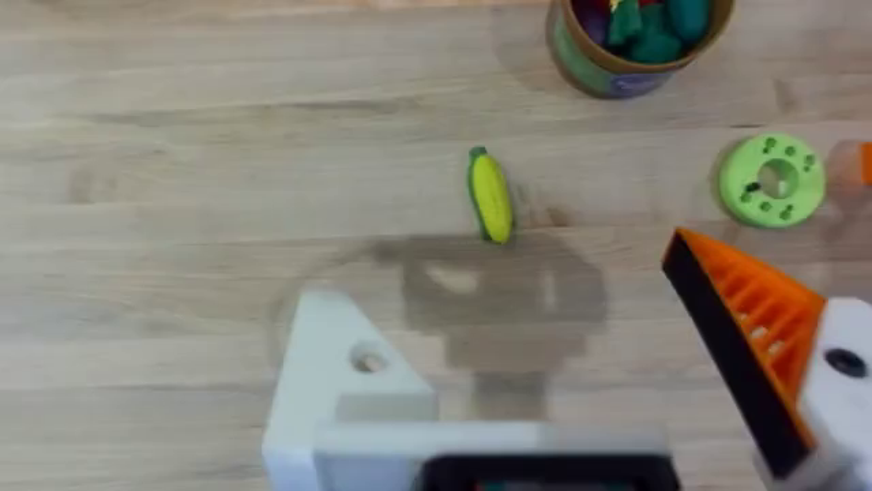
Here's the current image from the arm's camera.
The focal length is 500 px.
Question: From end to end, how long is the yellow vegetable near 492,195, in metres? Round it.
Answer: about 0.10 m

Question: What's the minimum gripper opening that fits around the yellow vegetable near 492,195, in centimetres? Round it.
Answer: about 4 cm

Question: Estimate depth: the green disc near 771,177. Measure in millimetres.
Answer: about 495 mm

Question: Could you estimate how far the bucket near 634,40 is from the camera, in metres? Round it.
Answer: about 0.45 m

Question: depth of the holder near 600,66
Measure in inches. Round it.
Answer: about 18 in

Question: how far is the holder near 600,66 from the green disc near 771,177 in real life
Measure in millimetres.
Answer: about 213 mm

